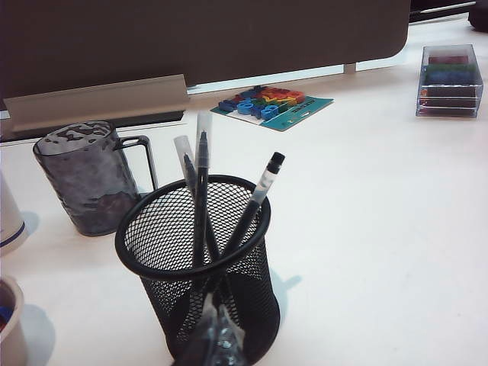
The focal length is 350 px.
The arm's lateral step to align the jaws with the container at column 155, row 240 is 2.2 inches to the left.
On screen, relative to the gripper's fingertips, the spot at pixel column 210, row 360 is lower.
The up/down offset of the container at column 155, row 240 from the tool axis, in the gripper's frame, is 2.9 inches down.
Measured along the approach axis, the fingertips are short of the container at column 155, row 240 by 4.5 inches.
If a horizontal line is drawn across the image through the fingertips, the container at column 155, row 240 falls above it.
